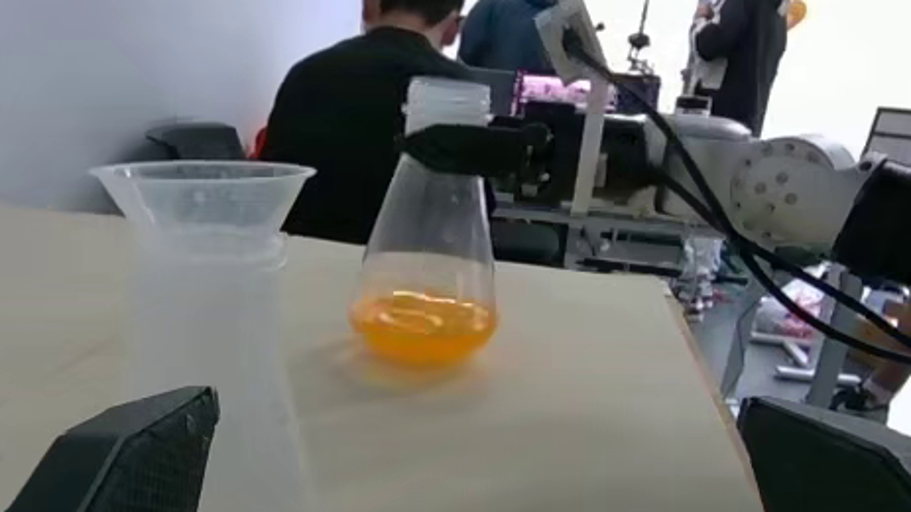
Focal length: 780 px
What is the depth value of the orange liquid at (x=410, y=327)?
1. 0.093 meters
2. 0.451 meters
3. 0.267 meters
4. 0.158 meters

2.

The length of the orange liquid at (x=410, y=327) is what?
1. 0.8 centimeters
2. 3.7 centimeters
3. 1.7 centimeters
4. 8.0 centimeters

4.

